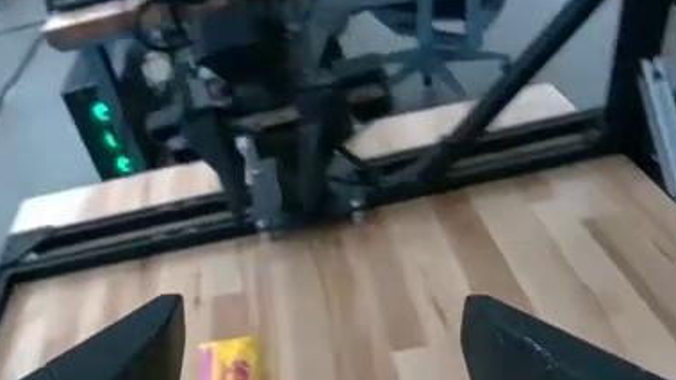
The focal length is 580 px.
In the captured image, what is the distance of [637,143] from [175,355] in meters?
0.69

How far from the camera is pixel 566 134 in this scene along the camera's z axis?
0.72 meters

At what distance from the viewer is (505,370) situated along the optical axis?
91 millimetres

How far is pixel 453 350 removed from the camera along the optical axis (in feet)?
1.66

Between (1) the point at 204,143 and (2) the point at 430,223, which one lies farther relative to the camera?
(2) the point at 430,223

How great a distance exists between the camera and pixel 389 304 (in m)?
0.56

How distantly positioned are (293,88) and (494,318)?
0.34 m

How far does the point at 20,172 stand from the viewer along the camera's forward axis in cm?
271.0

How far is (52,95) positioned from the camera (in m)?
3.43

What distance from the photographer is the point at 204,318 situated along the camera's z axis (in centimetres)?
57.3

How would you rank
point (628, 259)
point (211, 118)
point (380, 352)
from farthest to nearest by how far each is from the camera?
1. point (628, 259)
2. point (380, 352)
3. point (211, 118)

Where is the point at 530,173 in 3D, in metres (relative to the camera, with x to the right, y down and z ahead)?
(0.218, -0.017, 0.688)

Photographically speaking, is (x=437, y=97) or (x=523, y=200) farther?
(x=437, y=97)

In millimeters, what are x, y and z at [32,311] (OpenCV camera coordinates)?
(-346, 137, 616)

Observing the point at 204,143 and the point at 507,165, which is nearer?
the point at 204,143

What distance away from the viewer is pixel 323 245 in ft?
2.10

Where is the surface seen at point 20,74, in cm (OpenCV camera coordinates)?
(-220.2, -80.9, 383.7)

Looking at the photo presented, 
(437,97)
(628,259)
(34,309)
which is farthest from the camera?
(437,97)

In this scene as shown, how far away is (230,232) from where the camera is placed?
668 mm

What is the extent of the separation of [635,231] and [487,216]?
139 mm

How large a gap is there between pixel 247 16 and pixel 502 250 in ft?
1.16

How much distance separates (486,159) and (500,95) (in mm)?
93

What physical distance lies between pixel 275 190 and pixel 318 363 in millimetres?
243
